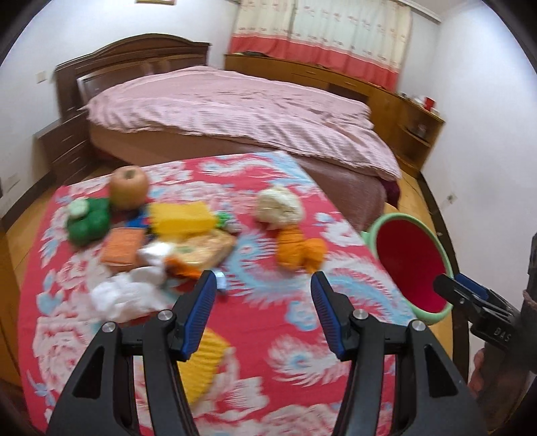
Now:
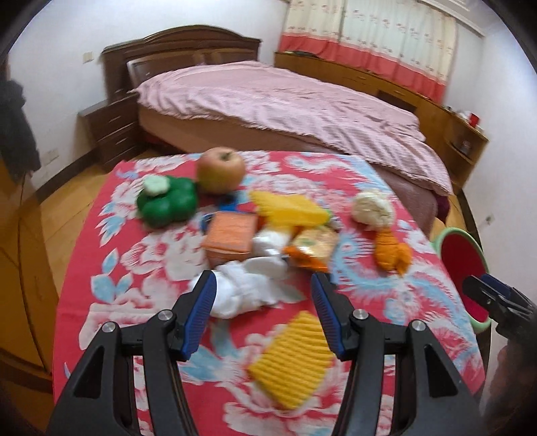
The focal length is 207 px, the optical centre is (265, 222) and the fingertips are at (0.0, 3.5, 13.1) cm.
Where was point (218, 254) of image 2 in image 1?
[112, 266]
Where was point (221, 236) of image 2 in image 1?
[114, 251]
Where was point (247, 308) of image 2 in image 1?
[136, 313]
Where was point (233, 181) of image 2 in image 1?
[137, 197]
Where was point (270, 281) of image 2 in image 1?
[156, 288]
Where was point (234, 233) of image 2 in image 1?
[123, 247]
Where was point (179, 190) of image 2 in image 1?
[95, 211]
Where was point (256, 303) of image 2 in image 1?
[143, 309]
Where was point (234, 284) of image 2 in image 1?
[119, 293]
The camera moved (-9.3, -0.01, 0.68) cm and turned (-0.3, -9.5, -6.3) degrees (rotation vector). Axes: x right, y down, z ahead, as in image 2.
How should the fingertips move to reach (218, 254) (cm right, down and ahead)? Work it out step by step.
Match in image 1: (112, 266)
Lens distortion: too large to triangulate
Depth by eye ≈ 19.1 cm
Right of the camera ≈ -4.5 cm
Down from the camera ≈ 3.0 cm
Offset = (right, down, depth) − fingertips = (-4.5, 3.0, 19.1) − (0.0, 3.5, 13.1) = (-4.5, -0.5, 6.0) cm
Is that point where the fingertips would close? no
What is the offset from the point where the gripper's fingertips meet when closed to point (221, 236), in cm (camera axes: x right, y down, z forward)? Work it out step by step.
Match in image 1: (114, 251)
Lens distortion: too large to triangulate
Depth by eye ≈ 19.6 cm
Right of the camera ≈ -4.3 cm
Down from the camera ≈ 1.4 cm
Offset = (right, down, depth) − fingertips = (-4.3, 1.4, 19.6) − (0.0, 3.5, 13.1) = (-4.3, -2.1, 6.5) cm
Is that point where the fingertips would close? no
